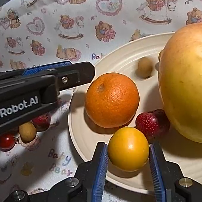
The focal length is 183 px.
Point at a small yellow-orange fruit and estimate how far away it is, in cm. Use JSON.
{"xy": [128, 148], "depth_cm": 11.3}
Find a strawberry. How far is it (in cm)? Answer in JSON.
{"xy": [152, 124], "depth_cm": 13.8}
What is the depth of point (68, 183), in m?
0.074
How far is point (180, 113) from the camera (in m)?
0.110
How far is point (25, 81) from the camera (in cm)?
8.0
